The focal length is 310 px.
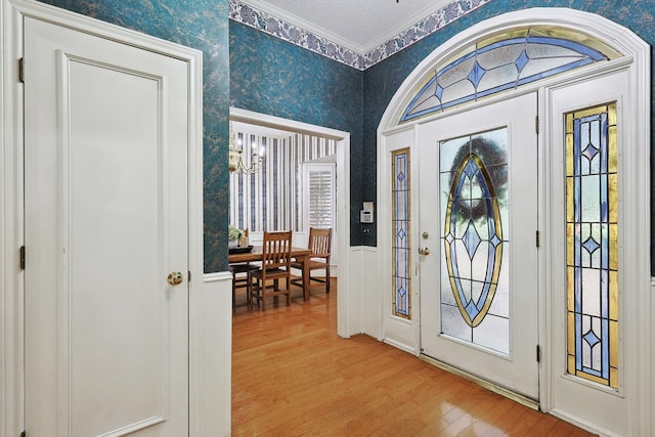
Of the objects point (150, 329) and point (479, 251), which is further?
point (479, 251)

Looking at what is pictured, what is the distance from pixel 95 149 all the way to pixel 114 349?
0.96 meters

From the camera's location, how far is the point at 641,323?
1.68 m

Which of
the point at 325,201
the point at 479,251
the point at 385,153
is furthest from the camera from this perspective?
the point at 325,201

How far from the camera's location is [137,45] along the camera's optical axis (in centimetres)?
155

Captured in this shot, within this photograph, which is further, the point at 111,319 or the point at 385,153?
the point at 385,153

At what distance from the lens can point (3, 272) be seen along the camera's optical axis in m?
1.29

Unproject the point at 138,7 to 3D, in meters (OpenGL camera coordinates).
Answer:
(-0.94, 1.05, -1.57)

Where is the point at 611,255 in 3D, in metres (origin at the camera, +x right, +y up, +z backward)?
(1.64, -0.21, -1.81)

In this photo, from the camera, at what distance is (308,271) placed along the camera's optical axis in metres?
4.90

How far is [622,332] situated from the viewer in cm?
176

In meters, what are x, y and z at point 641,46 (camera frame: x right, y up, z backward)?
(1.68, 0.92, -1.68)

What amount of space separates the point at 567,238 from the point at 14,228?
2907mm

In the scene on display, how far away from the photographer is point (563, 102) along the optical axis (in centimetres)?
197

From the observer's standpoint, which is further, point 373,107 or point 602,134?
point 373,107

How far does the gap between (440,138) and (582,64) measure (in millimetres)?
990

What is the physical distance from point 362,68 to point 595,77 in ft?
7.08

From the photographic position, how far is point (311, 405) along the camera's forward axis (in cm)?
212

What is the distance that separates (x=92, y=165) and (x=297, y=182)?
5.38 m

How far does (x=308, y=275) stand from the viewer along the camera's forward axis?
4883 mm

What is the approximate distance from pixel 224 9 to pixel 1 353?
1988 millimetres

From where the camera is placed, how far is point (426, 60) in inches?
109

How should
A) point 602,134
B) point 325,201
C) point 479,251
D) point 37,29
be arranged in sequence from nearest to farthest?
point 37,29
point 602,134
point 479,251
point 325,201
